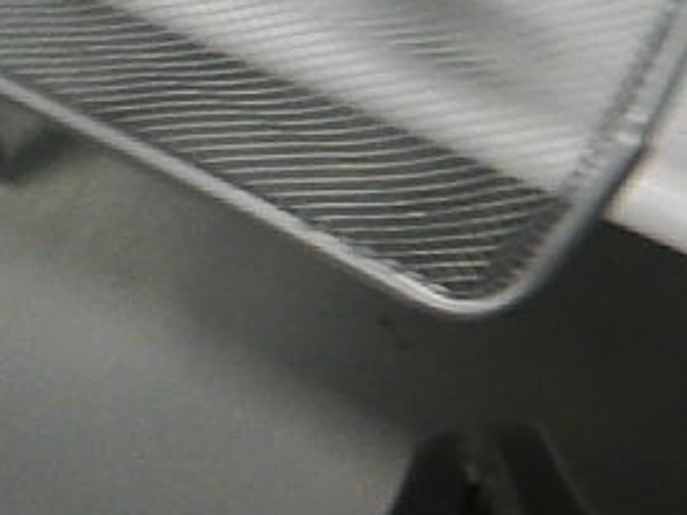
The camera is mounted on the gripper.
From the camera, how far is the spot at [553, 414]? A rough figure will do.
105cm.
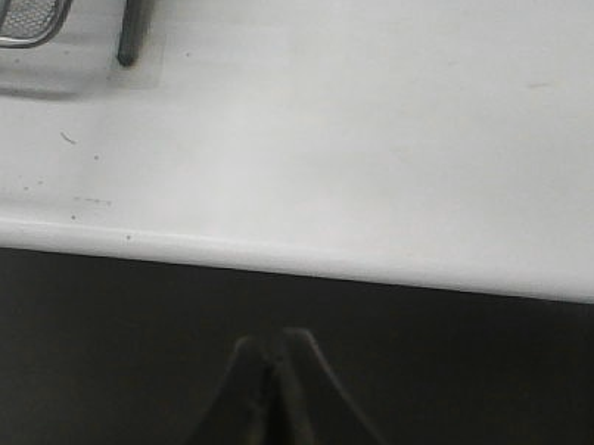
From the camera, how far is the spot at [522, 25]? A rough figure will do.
44cm.
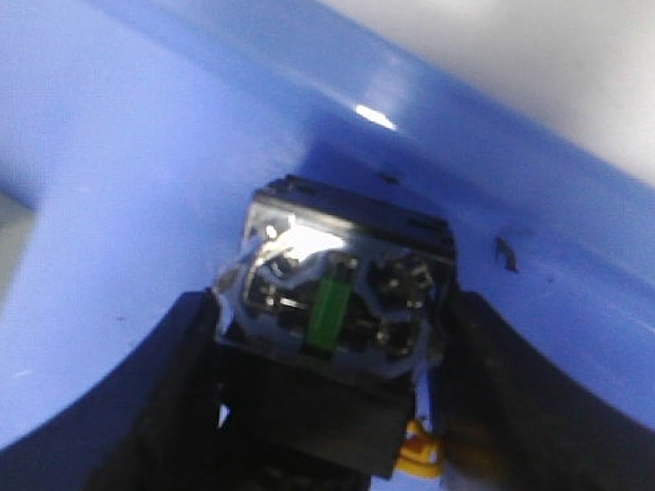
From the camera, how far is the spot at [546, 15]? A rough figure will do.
13cm.
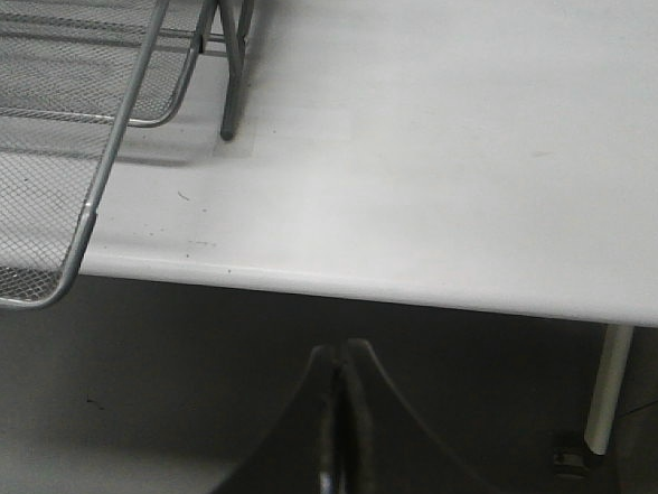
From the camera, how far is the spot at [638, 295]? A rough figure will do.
37cm.
